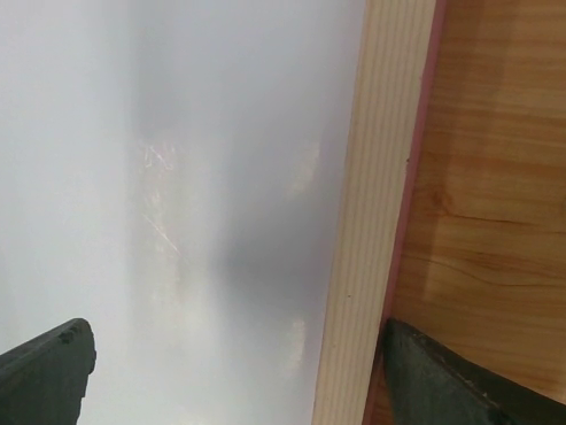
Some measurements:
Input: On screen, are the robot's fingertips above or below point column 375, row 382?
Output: The robot's fingertips appear above point column 375, row 382 in the photo.
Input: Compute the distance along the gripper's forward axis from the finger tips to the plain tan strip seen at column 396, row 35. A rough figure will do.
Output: I'd say 4 centimetres.
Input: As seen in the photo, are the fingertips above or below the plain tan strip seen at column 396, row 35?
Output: In the photo, the fingertips are below the plain tan strip seen at column 396, row 35.
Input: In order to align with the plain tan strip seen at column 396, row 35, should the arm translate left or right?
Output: I'm going with right.
